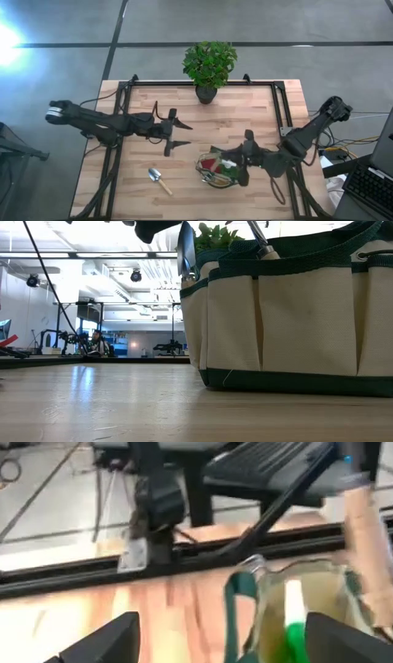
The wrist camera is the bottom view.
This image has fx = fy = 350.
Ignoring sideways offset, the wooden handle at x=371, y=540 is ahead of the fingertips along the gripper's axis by 9 centimetres.
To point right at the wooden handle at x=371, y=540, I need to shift 9 centimetres right and 0 centimetres up.
